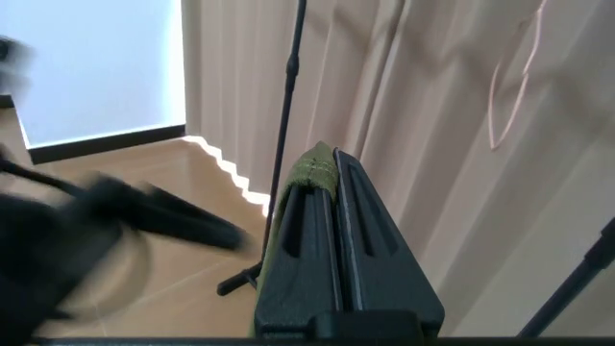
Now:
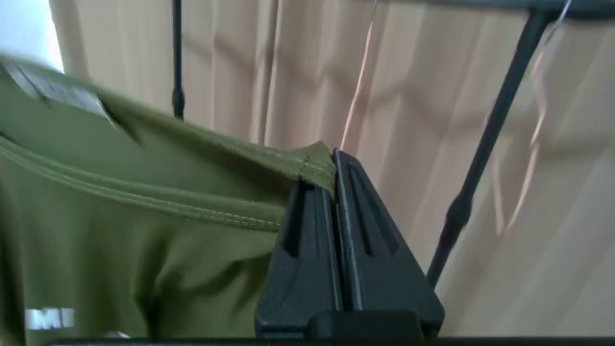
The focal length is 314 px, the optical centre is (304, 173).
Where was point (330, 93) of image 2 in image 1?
[455, 75]
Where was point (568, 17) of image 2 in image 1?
out of view
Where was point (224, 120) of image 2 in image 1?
[330, 94]
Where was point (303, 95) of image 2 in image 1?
[422, 75]
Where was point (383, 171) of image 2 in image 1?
[503, 168]
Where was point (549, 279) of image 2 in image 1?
out of view
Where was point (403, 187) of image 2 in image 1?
[523, 189]
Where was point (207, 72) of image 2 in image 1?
[319, 43]
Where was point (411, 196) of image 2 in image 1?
[533, 201]
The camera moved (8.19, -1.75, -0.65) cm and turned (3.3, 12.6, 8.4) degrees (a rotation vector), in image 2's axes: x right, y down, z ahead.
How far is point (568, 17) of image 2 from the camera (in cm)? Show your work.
Same point in image 1: out of view, so can't triangulate
Estimated depth ≈ 51.0 cm
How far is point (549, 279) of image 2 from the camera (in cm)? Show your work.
Same point in image 1: out of view, so can't triangulate
Estimated depth ≈ 68.1 cm
